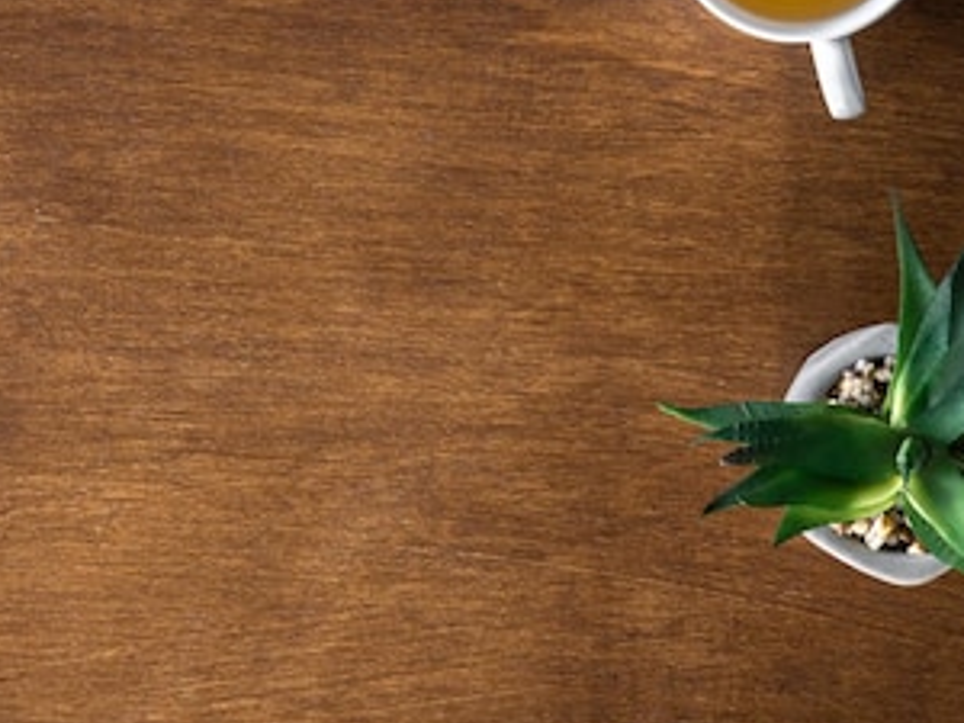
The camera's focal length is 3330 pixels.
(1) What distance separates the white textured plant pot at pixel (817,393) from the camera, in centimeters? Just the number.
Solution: 106.8
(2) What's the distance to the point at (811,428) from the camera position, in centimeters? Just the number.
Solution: 99.4
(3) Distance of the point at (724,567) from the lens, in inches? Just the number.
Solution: 43.2
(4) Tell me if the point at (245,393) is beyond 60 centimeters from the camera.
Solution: yes
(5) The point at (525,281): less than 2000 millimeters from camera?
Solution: yes
